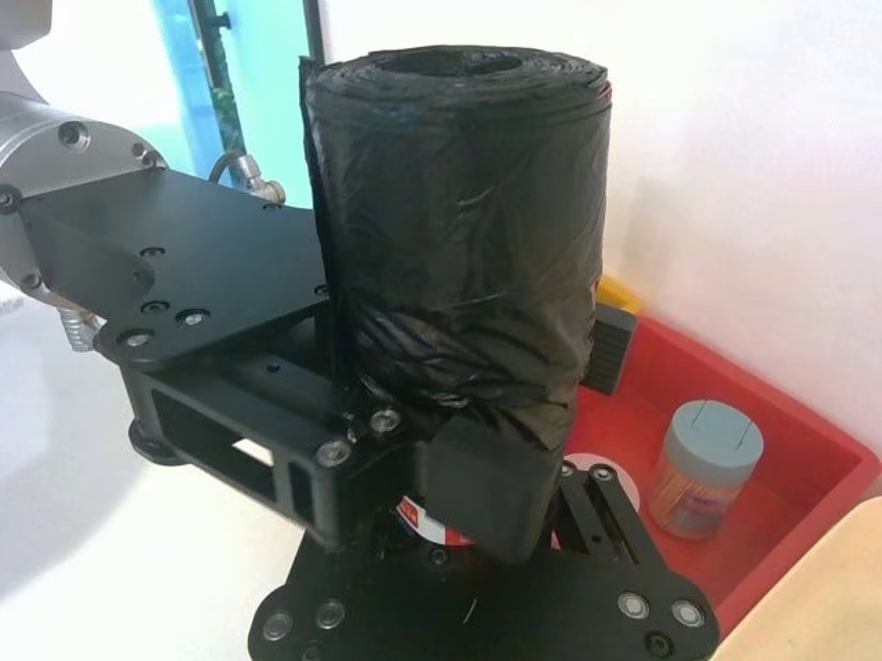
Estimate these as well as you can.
From where the picture was taken, the bag is about 7.6 cm away.
To fit around the bag, the fingers should spread 4.5 cm.
The actual length of the bag is close to 6.5 cm.
